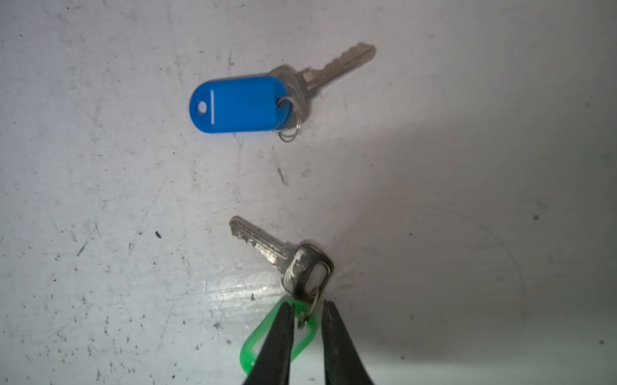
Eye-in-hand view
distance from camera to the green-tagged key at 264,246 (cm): 10.5
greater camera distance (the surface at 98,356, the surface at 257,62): surface at 98,356
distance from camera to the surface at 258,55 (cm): 9.8
